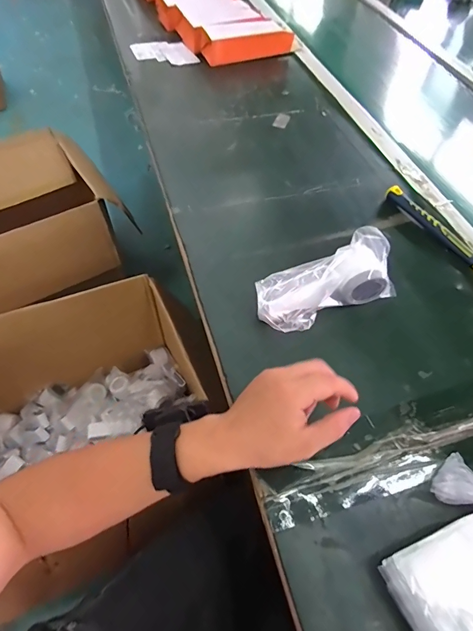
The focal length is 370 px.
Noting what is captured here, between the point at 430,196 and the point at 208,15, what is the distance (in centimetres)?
68.8

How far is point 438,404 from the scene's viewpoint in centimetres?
41.2

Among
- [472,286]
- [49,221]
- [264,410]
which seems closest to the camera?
[264,410]

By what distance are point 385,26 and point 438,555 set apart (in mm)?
1973

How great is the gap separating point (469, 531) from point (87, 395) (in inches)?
37.56

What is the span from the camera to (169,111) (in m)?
0.72

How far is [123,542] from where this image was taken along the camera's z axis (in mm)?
610

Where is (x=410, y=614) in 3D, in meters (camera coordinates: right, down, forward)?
(0.133, 0.228, 0.281)

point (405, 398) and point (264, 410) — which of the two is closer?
point (264, 410)

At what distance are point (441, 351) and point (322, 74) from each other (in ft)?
2.32

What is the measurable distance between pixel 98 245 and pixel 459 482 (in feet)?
3.32

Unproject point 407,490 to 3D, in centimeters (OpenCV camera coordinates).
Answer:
(16.6, 16.9, 35.6)

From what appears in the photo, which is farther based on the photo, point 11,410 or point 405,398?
point 11,410

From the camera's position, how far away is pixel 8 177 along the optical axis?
113.4cm

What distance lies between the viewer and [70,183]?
119.2 cm

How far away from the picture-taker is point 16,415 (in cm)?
106.4

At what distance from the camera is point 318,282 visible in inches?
16.93

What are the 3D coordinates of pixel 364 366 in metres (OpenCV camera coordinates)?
(0.155, 0.061, 0.443)

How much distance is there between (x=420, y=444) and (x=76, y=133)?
200.9 cm

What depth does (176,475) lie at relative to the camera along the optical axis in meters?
0.31

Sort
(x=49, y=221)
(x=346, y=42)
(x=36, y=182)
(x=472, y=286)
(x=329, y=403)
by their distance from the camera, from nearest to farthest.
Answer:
(x=329, y=403) < (x=472, y=286) < (x=49, y=221) < (x=36, y=182) < (x=346, y=42)

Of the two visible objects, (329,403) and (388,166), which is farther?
(388,166)

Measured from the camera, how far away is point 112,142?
5.304ft
